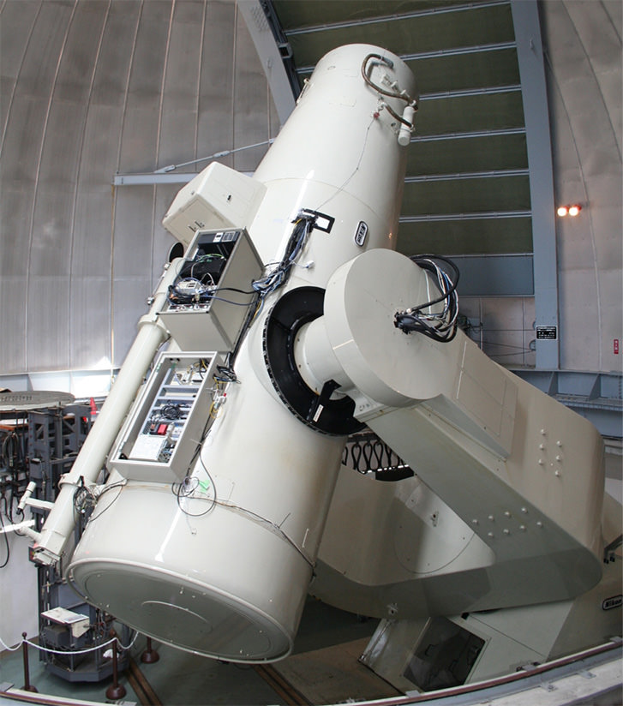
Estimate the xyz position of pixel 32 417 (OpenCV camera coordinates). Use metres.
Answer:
(-3.13, 0.72, 6.25)

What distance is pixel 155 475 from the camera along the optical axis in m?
3.12

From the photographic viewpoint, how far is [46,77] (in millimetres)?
10359

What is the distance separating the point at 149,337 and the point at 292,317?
114cm

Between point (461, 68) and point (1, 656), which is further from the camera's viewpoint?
point (461, 68)

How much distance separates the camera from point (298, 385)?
342cm

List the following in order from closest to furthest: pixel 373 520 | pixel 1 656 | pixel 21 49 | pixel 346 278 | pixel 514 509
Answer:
pixel 346 278 < pixel 514 509 < pixel 373 520 < pixel 1 656 < pixel 21 49

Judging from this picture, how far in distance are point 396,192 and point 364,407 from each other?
84.8 inches

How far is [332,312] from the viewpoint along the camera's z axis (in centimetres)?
290

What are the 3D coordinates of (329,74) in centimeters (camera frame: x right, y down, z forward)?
(15, -238, 476)

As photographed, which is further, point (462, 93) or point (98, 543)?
point (462, 93)

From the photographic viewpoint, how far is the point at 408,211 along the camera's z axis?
1000 cm

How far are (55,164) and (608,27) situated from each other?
969cm

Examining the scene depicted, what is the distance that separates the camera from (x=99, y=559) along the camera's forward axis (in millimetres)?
3023

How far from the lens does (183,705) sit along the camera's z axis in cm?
474

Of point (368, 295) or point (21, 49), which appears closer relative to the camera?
point (368, 295)

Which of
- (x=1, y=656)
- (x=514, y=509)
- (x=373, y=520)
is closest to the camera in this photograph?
(x=514, y=509)

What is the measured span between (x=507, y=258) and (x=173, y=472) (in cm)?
859

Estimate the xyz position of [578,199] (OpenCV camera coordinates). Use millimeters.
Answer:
(4412, -2538, 9203)

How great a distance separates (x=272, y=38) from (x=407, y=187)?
3219 mm

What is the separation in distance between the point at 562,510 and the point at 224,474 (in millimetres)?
2190

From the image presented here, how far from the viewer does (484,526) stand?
370 cm

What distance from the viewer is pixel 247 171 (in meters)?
11.3
